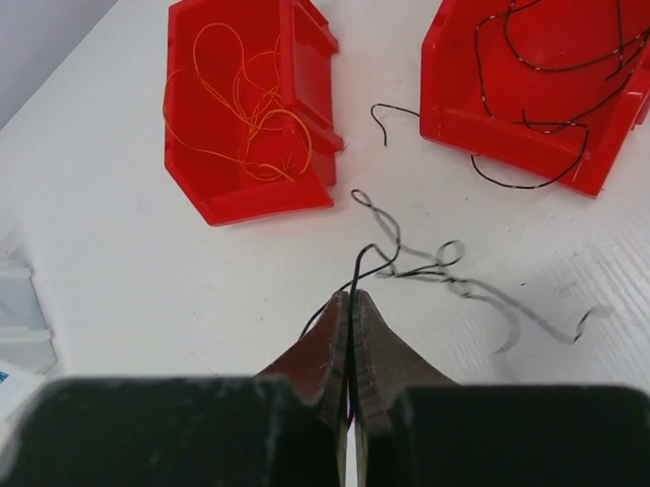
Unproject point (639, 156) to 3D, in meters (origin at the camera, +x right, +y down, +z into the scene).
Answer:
(0.196, -0.054, 0.258)

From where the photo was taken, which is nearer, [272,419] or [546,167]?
[272,419]

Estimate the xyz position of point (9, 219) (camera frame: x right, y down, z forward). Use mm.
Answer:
(-416, -31, 605)

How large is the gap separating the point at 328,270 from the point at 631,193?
0.217 meters

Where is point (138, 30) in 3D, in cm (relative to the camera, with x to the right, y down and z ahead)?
(-21.5, -24.6, 52.2)

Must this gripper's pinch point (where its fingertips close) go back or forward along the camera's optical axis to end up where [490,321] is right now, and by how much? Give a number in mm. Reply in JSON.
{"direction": "forward", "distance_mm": 140}

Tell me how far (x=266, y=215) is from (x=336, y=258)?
2.64 inches

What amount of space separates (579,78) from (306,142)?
7.39 inches

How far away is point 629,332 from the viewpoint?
0.249 m

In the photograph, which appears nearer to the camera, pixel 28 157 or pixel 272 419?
pixel 272 419

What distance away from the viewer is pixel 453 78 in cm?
28.4

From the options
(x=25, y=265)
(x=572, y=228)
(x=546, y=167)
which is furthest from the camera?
(x=25, y=265)

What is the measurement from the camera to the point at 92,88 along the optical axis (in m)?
0.552

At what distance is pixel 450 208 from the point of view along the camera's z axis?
0.313 meters

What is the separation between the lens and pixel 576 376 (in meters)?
0.260

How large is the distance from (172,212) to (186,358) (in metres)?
0.146

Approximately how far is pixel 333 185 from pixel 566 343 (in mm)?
207

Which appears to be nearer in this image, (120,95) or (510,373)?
(510,373)

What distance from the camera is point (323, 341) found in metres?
0.097

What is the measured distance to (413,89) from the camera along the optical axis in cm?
34.1

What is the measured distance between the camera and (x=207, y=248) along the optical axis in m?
0.425

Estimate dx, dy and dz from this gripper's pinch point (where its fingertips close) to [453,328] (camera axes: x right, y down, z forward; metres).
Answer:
(0.081, 0.040, 0.152)

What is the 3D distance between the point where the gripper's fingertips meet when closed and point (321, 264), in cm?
21.1

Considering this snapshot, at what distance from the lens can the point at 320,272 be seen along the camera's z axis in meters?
0.360

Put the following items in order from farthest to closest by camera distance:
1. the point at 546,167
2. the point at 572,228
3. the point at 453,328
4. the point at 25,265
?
the point at 25,265
the point at 453,328
the point at 572,228
the point at 546,167

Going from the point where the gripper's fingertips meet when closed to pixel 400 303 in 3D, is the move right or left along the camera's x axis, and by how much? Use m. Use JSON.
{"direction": "right", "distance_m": 0.047}

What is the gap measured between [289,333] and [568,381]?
20.9 centimetres
